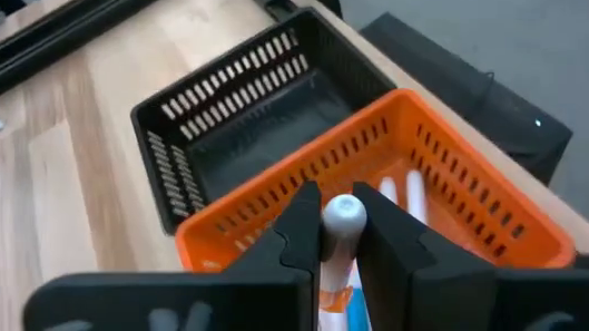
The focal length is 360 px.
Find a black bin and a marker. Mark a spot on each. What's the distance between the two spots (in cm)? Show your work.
Black bin: pixel (261, 100), depth: about 29.8 cm
Marker: pixel (345, 212), depth: about 8.3 cm
Offset in the image plane: about 6.1 cm
Depth offset = 29.8 - 8.3 = 21.5 cm
Distance = sqrt(offset in the image plane^2 + depth offset^2) = sqrt(6.1^2 + 21.5^2) = 22.3 cm
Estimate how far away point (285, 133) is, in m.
0.28
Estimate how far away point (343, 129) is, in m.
0.20
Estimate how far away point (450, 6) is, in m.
1.43
